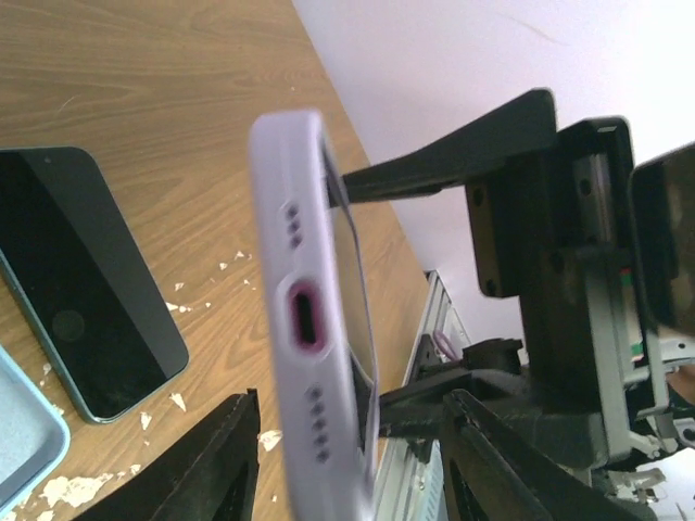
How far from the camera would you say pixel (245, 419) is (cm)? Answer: 8.9 cm
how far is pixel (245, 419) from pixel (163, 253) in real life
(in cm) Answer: 22.6 cm
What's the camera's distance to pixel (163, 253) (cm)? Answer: 28.6 cm
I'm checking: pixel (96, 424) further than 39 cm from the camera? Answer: No
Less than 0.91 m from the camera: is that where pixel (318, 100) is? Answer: Yes
